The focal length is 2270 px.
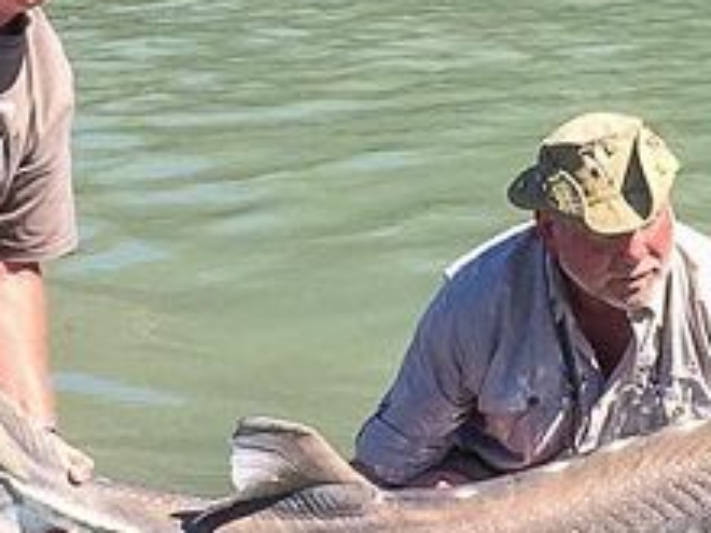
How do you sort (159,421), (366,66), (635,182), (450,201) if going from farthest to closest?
(366,66) → (450,201) → (159,421) → (635,182)

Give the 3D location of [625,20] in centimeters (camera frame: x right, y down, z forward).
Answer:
(148, -135, 1237)

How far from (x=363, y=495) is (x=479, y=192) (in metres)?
4.10

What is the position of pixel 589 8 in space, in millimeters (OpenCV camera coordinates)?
(1320, -1459, 12737)

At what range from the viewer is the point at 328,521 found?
5028 millimetres

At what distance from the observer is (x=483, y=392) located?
206 inches

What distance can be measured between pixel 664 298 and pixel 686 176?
14.0ft

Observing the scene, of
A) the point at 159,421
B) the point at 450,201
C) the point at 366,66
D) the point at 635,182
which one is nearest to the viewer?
the point at 635,182

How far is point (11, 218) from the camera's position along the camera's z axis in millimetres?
5204

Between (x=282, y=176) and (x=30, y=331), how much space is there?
13.4ft

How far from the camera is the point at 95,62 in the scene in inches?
451

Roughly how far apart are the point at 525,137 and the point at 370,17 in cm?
298

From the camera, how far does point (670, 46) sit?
11691mm

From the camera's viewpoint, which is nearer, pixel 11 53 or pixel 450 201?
pixel 11 53

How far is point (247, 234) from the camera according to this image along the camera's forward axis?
8591 mm

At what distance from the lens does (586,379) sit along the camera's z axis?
516 cm

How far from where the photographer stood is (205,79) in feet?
36.4

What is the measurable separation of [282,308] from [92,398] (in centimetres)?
94

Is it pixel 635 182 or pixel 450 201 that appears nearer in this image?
pixel 635 182

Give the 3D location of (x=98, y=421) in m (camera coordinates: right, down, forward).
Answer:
(-0.77, 0.47, 6.94)

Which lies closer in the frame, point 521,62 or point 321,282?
point 321,282

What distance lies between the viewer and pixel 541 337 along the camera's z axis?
513 centimetres

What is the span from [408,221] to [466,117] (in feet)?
5.37
